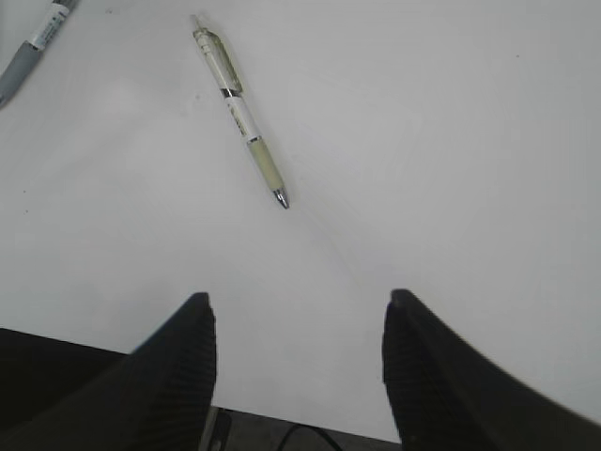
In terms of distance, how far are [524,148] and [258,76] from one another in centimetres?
20.8

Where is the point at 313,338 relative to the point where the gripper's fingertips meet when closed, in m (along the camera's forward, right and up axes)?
(0.227, 0.009, -0.073)

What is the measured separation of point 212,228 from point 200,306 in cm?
23.6

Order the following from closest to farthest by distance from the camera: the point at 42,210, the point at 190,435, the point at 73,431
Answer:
1. the point at 73,431
2. the point at 190,435
3. the point at 42,210

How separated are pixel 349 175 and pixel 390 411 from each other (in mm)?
183

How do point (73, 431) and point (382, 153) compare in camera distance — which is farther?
point (382, 153)

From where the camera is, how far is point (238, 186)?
0.34m

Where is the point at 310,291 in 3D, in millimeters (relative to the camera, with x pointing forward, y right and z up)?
(346, 6, -63)

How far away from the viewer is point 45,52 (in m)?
0.32

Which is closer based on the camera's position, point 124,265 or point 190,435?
point 190,435

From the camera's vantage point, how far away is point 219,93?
33.3cm

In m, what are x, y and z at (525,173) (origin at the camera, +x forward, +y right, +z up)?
(0.354, 0.170, 0.026)

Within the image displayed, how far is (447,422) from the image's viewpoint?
77mm

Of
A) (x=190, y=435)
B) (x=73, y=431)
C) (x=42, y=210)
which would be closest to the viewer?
(x=73, y=431)

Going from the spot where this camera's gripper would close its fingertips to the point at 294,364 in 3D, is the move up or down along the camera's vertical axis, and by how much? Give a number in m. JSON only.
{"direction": "down", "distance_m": 0.092}

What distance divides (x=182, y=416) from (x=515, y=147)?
0.33 meters

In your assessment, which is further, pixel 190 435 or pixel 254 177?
pixel 254 177

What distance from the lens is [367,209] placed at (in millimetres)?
346

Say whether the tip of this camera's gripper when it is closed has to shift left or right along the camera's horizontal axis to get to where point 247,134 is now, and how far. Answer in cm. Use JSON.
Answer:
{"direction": "left", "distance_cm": 3.8}

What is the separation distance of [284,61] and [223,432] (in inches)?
36.63

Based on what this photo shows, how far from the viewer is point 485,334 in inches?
14.09

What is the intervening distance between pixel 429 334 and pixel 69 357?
0.33 meters

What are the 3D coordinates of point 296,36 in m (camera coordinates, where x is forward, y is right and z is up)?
(0.336, -0.004, 0.125)

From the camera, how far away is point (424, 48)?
34.4 cm

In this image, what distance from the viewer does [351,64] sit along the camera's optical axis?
34.0 centimetres

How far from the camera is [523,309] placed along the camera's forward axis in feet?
1.18

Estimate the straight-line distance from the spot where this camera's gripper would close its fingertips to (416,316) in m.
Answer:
0.03
